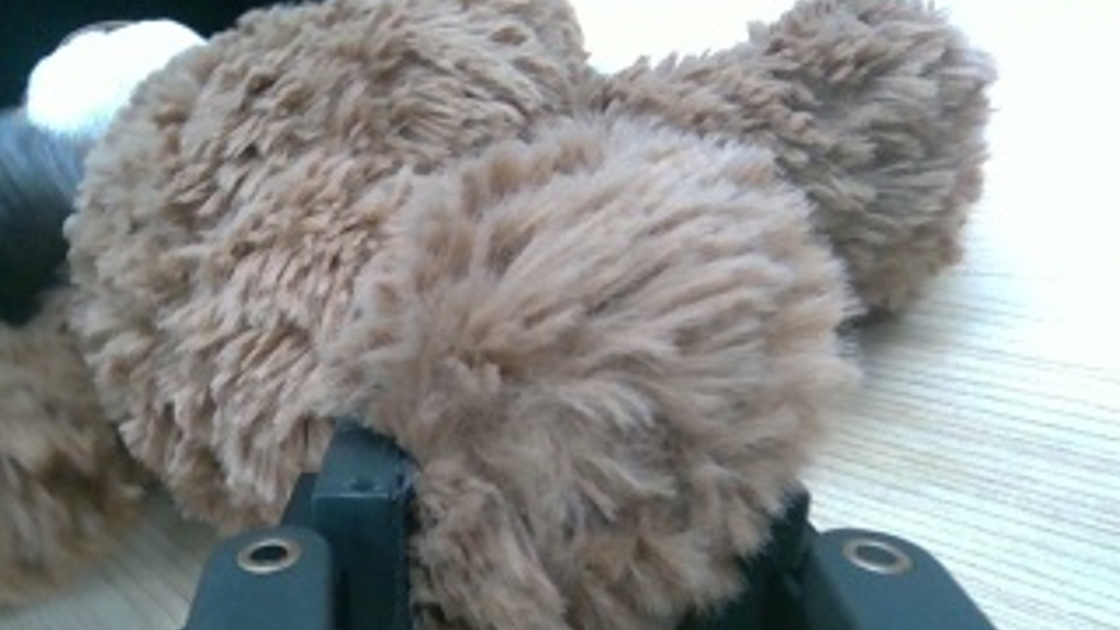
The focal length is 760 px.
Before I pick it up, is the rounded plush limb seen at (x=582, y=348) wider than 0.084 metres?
No

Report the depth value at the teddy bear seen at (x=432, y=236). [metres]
The camera is separated from the teddy bear seen at (x=432, y=236) by 0.084 metres.

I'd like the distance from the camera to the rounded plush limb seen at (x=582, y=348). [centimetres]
Relative to the camera, the rounded plush limb seen at (x=582, y=348) sits at a depth of 7.7 centimetres.

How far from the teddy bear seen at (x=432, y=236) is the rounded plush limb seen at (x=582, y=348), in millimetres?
Measured point to point, the rounded plush limb seen at (x=582, y=348) and the teddy bear seen at (x=432, y=236) are 21 millimetres apart.

